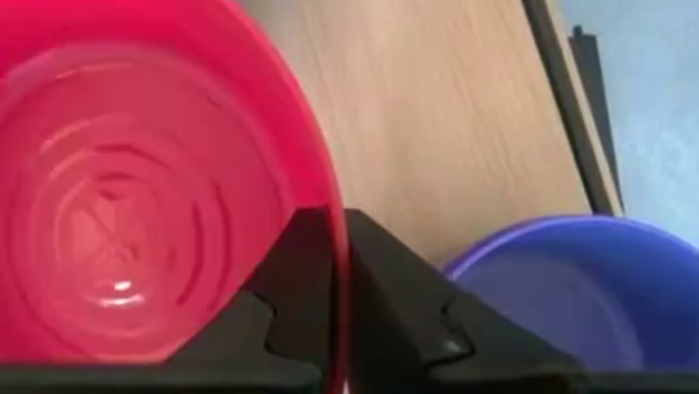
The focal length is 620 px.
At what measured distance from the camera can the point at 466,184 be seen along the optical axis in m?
0.26

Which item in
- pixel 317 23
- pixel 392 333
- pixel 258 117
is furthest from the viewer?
pixel 317 23

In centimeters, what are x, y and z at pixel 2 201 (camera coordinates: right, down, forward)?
(-8.0, 0.1, 13.3)

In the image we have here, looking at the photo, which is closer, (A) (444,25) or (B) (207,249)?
(B) (207,249)

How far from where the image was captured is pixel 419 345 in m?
0.07

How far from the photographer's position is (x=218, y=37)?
106mm

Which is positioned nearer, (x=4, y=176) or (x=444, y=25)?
(x=4, y=176)

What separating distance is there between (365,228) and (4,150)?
89mm

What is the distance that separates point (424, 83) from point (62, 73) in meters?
0.17

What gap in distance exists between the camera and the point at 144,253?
137 mm

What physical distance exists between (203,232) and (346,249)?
5.7 centimetres

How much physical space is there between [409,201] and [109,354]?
0.14 meters

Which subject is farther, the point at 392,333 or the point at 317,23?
the point at 317,23

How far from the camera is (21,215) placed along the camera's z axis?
0.440 ft

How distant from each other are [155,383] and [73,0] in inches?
4.07

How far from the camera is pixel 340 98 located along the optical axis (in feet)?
0.85

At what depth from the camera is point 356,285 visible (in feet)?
0.28

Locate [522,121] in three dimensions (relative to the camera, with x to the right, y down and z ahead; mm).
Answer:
(73, -33, 273)

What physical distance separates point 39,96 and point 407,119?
6.43 inches

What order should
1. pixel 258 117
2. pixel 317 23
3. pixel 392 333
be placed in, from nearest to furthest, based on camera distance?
pixel 392 333 < pixel 258 117 < pixel 317 23

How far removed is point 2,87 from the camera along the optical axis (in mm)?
127

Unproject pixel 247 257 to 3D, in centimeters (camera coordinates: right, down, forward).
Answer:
(-2.3, 1.3, 13.7)

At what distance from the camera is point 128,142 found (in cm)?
13.3
